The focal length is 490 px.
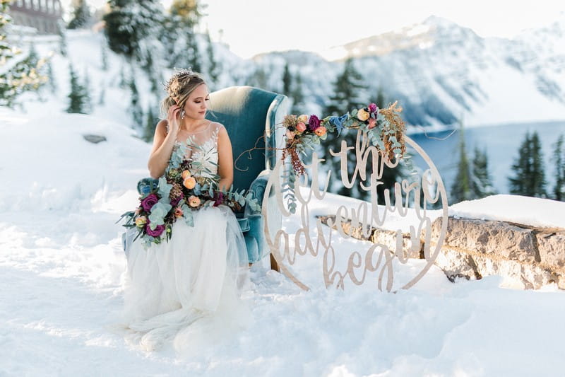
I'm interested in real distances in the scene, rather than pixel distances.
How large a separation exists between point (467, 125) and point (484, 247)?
26.7 ft

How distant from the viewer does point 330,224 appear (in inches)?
101

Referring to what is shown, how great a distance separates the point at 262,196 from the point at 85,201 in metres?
3.37

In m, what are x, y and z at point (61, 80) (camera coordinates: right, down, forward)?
(-4.83, -2.36, 10.59)

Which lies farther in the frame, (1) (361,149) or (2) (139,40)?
(2) (139,40)

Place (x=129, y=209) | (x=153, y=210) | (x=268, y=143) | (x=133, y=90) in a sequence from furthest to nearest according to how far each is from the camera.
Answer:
(x=133, y=90) → (x=129, y=209) → (x=268, y=143) → (x=153, y=210)

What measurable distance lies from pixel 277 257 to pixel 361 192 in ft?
29.8

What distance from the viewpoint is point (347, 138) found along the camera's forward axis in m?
11.7

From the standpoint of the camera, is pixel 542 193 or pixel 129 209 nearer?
pixel 129 209

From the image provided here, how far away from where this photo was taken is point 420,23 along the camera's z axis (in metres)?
10.6

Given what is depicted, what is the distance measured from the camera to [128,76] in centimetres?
1213

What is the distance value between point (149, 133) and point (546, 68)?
28.8 feet

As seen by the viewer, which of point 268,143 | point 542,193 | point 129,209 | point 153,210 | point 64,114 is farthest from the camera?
point 542,193

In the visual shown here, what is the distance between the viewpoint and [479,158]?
10148 millimetres

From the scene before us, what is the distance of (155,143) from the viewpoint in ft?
8.41

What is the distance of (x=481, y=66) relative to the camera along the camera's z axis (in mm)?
10578

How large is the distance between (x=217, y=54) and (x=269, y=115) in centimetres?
1032

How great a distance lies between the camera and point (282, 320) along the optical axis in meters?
2.23

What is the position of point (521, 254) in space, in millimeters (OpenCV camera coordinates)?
(1301, 361, 2639)

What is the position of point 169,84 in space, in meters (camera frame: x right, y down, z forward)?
(-0.60, -0.55, 2.59)

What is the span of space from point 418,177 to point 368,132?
35cm

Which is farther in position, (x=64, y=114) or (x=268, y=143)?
(x=64, y=114)

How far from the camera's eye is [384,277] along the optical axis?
9.75ft
